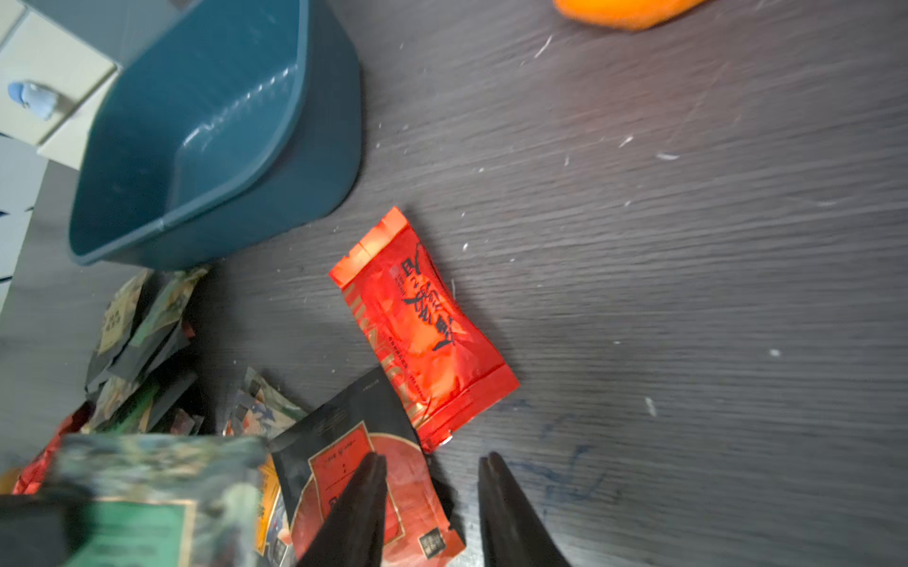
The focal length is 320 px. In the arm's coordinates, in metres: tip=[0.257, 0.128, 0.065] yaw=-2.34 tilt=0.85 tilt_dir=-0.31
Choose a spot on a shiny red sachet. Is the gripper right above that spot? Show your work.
Shiny red sachet: at (423, 324)
Spot straight below the gripper: (441, 466)
Error right in the picture ≈ -0.029 m
Error up in the picture ≈ 0.047 m
Picture right, in the arm's axes = (cos(yaw), sin(yaw)) = (cos(-2.34), sin(-2.34)) = (-0.696, -0.718)
Picture up, in the arm's axes = (-sin(yaw), cos(yaw)) = (0.718, -0.696)
Move = error right · picture right + error up · picture up = -0.029 · (-0.696, -0.718) + 0.047 · (0.718, -0.696) = (0.054, -0.012) m
Target = tip + move = (0.257, 0.128) + (0.054, -0.012) = (0.311, 0.116) m
Distance to move = √(0.054² + (-0.012)²) = 0.055 m
Lined up (within 0.02 m)? 0.055 ≥ 0.02, so no
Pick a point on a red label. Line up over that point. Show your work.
Red label: at (338, 461)
Spot straight below the gripper: (441, 466)
Error right in the picture ≈ -0.074 m
Error up in the picture ≈ -0.012 m
Picture right, in the arm's axes = (cos(yaw), sin(yaw)) = (cos(-2.34), sin(-2.34)) = (-0.696, -0.718)
Picture up, in the arm's axes = (-sin(yaw), cos(yaw)) = (0.718, -0.696)
Move = error right · picture right + error up · picture up = -0.074 · (-0.696, -0.718) + (-0.012) · (0.718, -0.696) = (0.043, 0.061) m
Target = tip + move = (0.257, 0.128) + (0.043, 0.061) = (0.300, 0.189) m
Distance to move = √(0.043² + 0.061²) = 0.075 m
Lined up already (within 0.02 m)? 0.075 ≥ 0.02, so no
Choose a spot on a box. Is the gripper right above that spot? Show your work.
Box: at (211, 122)
Spot straight below the gripper: (441, 466)
Error right in the picture ≈ -0.258 m
Error up in the picture ≈ 0.241 m
Picture right, in the arm's axes = (cos(yaw), sin(yaw)) = (cos(-2.34), sin(-2.34)) = (-0.696, -0.718)
Picture up, in the arm's axes = (-sin(yaw), cos(yaw)) = (0.718, -0.696)
Move = error right · picture right + error up · picture up = -0.258 · (-0.696, -0.718) + 0.241 · (0.718, -0.696) = (0.353, 0.018) m
Target = tip + move = (0.257, 0.128) + (0.353, 0.018) = (0.610, 0.146) m
Distance to move = √(0.353² + 0.018²) = 0.353 m
Lined up (within 0.02 m)? 0.353 ≥ 0.02, so no
